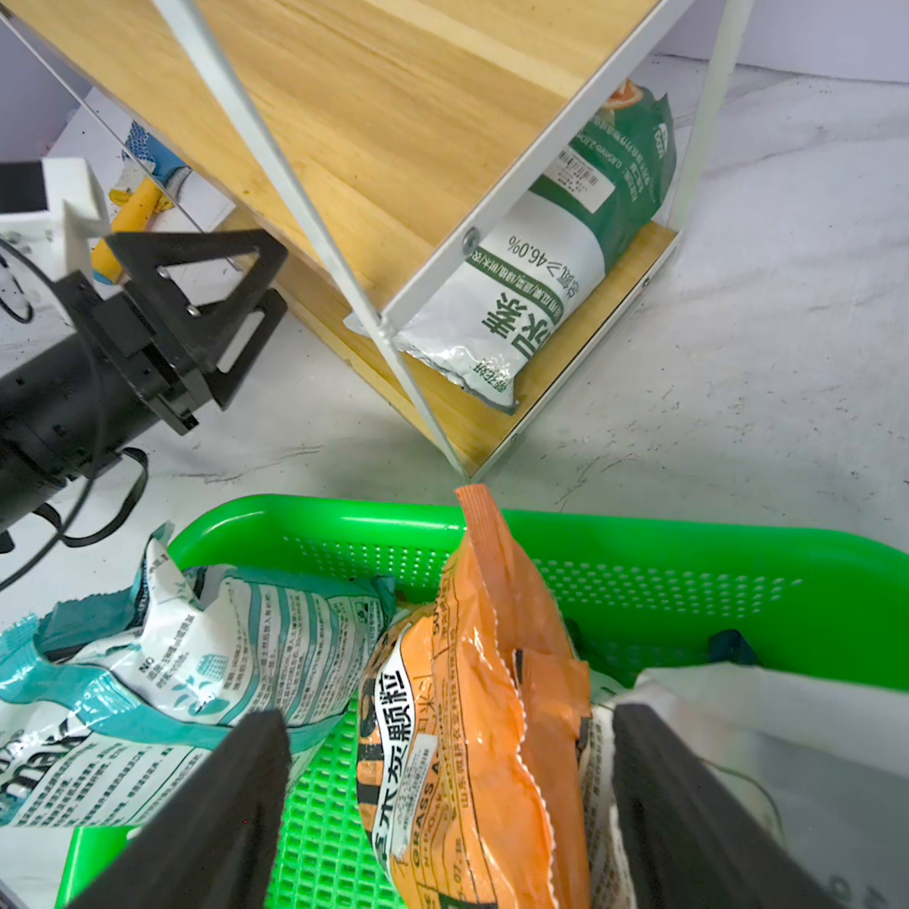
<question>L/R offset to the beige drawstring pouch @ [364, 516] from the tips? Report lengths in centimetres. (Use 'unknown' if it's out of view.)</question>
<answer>unknown</answer>
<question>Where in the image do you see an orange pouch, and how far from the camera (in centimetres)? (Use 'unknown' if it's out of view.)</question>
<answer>[479, 668], 16.5 centimetres</answer>
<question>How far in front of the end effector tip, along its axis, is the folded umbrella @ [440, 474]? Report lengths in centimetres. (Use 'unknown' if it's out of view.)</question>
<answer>unknown</answer>
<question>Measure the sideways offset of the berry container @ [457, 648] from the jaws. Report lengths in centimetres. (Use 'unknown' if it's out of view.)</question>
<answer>unknown</answer>
